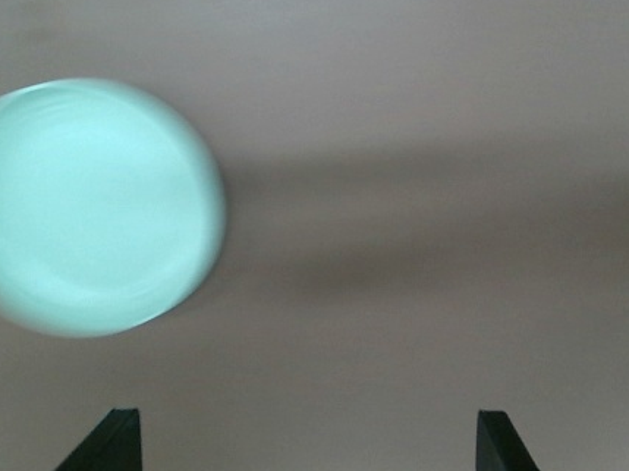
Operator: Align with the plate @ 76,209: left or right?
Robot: Left.
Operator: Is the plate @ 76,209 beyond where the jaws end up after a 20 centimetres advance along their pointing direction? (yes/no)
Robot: yes
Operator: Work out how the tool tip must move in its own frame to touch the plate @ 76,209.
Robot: 20.6 centimetres left, then 3.5 centimetres up, then 29.3 centimetres forward.
